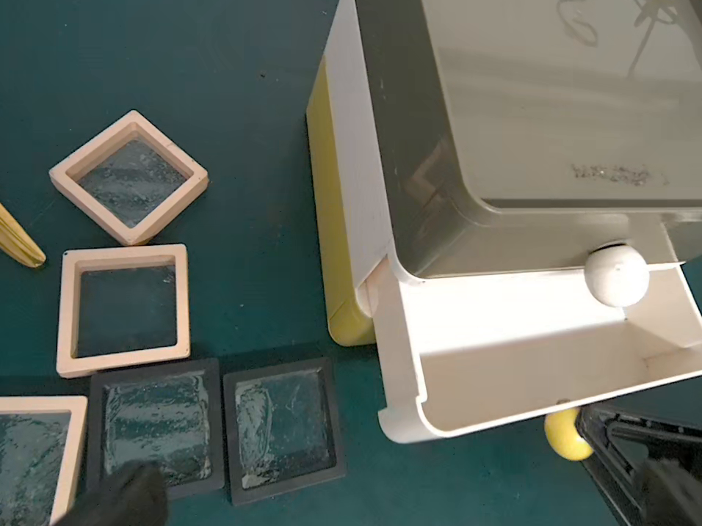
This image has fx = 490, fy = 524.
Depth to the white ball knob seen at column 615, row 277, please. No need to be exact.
about 212 millimetres

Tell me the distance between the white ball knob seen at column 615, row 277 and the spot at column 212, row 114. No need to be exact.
about 315 millimetres

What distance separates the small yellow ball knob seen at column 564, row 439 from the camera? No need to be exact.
about 263 millimetres

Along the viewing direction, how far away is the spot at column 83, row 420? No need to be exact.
about 297 millimetres

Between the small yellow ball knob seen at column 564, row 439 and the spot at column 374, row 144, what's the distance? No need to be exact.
about 181 millimetres

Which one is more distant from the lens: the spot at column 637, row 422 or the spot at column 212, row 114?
the spot at column 212, row 114

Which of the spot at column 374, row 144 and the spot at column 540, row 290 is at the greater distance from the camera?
the spot at column 540, row 290

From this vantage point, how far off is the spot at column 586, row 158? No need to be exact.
about 198 millimetres

